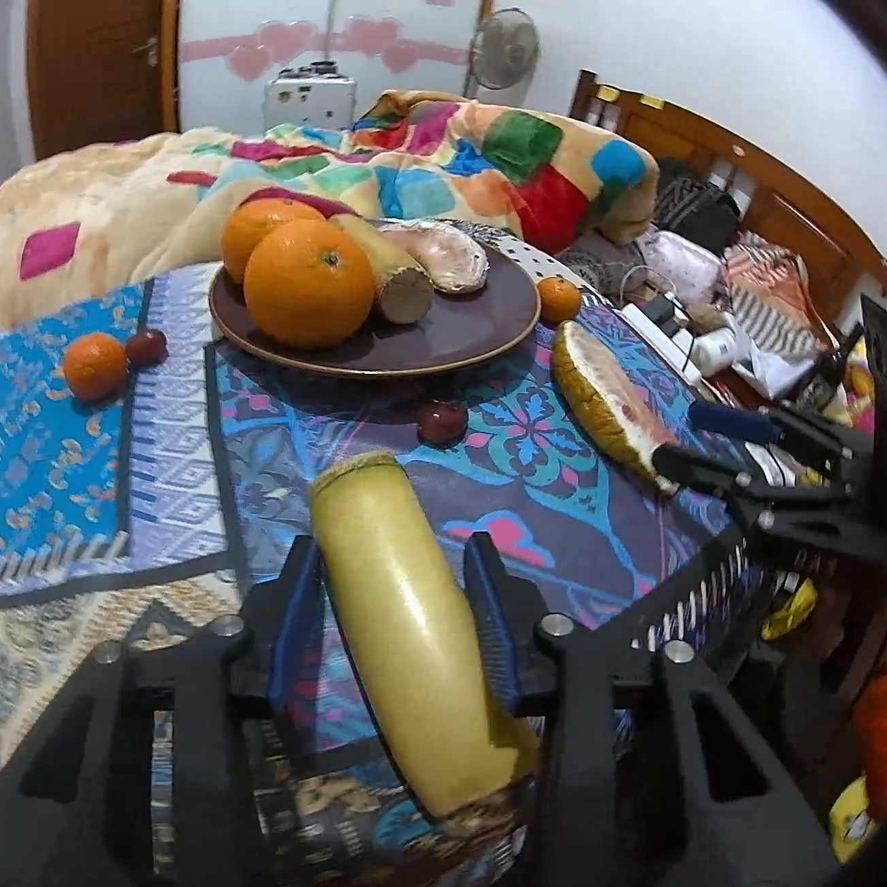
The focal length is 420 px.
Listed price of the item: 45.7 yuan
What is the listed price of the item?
45.7 yuan

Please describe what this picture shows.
A dark two-jawed gripper is positioned around a pale yellow, cylindrical piece of produce on a patterned cloth, with various fruits, a plate and a colourful blanket beyond it.

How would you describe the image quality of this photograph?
The scene is adequately lit, but the image is somewhat soft and shows wide-angle distortion.

Tell me if the small red fruit at (440, 423) would slide into a 1cm opening without touching the sides.
no

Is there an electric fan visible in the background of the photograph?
Yes, there is.

